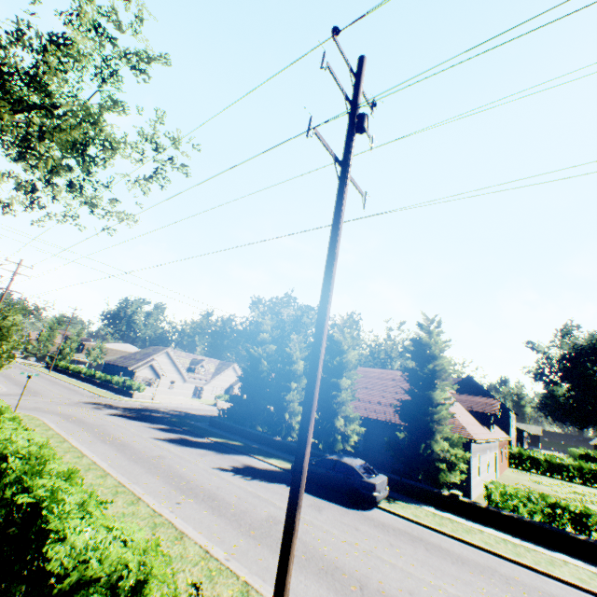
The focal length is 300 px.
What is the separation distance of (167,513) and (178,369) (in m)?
46.3

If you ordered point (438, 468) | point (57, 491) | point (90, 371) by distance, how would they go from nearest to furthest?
point (57, 491)
point (438, 468)
point (90, 371)

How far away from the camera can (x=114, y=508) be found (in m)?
9.06

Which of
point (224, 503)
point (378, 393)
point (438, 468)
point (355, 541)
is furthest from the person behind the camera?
point (378, 393)

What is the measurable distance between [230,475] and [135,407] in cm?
2125

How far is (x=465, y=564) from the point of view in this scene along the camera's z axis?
32.0ft

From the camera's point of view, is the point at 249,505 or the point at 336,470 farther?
the point at 336,470

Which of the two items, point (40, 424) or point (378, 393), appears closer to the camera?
point (40, 424)

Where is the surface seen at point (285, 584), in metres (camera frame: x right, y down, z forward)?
(-0.17, 3.85, 4.02)

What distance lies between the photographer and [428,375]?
1802 centimetres

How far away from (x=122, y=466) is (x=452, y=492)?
15.7m

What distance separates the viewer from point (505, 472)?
31.8 metres

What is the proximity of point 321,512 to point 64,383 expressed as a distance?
43308 millimetres

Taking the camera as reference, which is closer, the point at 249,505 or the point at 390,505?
the point at 249,505

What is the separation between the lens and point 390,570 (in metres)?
8.59

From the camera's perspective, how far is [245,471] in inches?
613

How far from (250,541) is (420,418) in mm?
13147

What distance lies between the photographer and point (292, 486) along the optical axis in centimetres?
439

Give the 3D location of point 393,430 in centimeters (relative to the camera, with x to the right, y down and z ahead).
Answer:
(681, 949, 2147)

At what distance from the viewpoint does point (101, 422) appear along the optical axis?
2103 cm

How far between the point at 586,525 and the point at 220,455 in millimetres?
17596

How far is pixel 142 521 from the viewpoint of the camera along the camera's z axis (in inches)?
339

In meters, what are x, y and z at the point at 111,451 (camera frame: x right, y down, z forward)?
(-9.30, 7.63, 14.84)
